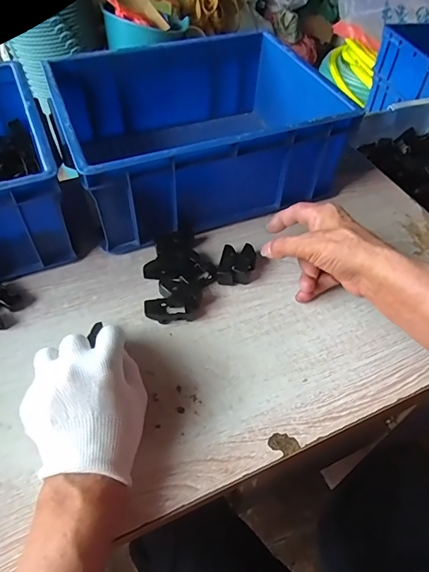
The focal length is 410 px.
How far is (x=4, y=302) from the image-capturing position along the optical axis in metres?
0.437

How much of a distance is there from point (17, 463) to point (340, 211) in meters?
0.380

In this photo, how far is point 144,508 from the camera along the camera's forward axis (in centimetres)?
33.0

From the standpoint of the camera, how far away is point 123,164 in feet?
1.357

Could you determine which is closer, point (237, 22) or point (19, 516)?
point (19, 516)

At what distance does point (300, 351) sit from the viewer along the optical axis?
0.429 meters

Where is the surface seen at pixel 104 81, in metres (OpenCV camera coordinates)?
(-0.155, -0.288, 0.581)

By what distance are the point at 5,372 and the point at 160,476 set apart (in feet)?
0.611

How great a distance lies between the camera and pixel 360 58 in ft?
5.773

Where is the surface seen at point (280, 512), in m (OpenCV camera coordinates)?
(0.162, 0.554, 1.009)

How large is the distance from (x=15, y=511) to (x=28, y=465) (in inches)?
1.38

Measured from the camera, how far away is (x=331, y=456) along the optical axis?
107.6cm

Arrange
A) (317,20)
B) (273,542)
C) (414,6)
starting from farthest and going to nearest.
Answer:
(317,20), (414,6), (273,542)

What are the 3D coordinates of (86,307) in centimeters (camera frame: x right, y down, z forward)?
(-14.1, 2.4, 45.4)

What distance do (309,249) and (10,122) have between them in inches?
17.90

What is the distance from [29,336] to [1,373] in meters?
0.045

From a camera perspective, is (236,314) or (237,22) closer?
(236,314)

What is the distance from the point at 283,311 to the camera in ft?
1.507

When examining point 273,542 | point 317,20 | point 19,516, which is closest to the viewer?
point 19,516

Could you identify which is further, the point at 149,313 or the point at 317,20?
the point at 317,20

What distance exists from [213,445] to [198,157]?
11.46 inches

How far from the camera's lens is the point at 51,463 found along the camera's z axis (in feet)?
1.041

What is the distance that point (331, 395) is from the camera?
399 mm
